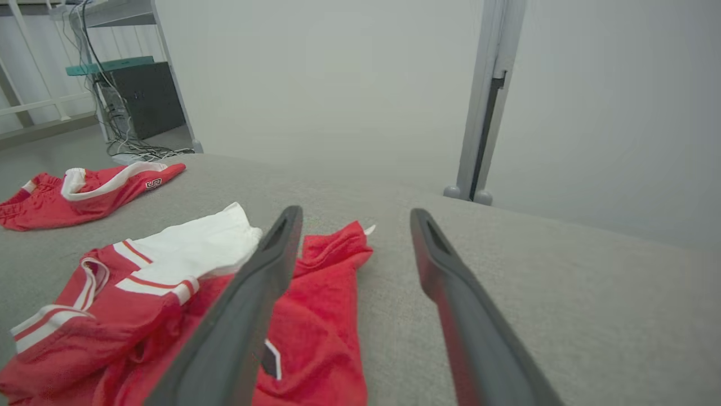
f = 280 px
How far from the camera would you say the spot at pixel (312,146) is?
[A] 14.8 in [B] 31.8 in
B

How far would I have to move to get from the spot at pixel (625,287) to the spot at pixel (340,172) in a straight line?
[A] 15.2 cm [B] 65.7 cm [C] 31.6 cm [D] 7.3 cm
B

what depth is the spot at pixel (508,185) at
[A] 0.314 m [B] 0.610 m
B

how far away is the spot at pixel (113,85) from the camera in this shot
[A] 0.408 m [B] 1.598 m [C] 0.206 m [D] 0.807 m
B

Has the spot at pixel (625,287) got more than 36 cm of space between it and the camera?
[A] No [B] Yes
A

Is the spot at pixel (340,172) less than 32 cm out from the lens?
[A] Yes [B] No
B

